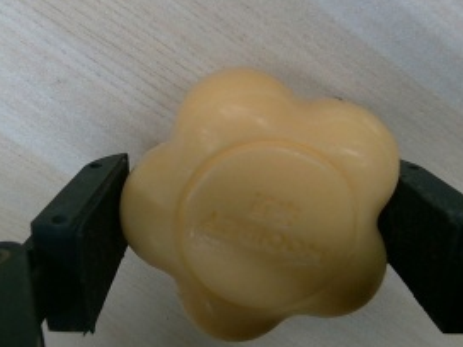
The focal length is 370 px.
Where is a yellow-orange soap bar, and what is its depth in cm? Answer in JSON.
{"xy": [256, 194], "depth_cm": 7.2}
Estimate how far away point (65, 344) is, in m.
0.132
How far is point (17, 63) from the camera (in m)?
0.111
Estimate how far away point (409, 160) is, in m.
0.115
